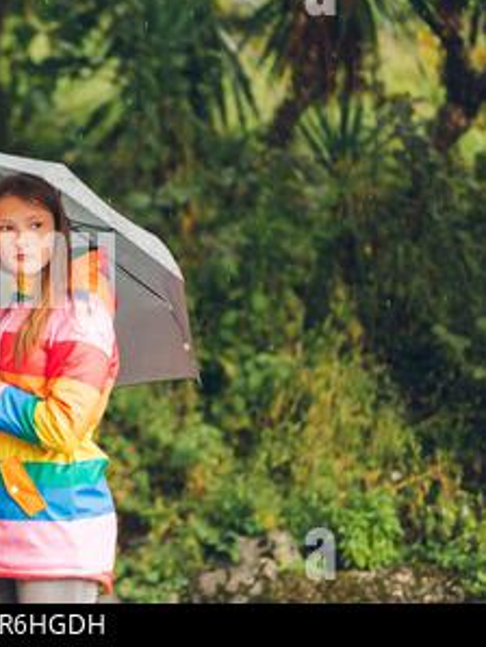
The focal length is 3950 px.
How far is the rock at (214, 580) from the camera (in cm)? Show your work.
Opposite edges: (197, 580), (227, 580)
Physical size ~ 11.2 cm
Apparent size = 227 - 197 = 30 px
Distance = focal length * physical size / apparent size = 3950 * 11.2 / 30 = 1474.7 cm
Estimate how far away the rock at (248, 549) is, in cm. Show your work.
Opposite edges: (249, 536), (249, 565)
Physical size ~ 11.0 cm
Apparent size = 565 - 536 = 29 px
Distance = focal length * physical size / apparent size = 3950 * 11.0 / 29 = 1498.3 cm
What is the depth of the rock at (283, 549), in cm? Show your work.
Opposite edges: (281, 530), (289, 569)
Physical size ~ 15.1 cm
Apparent size = sqrt((289 - 281)**2 + (569 - 530)**2) = 40 px
Distance = focal length * physical size / apparent size = 3950 * 15.1 / 40 = 1491.1 cm
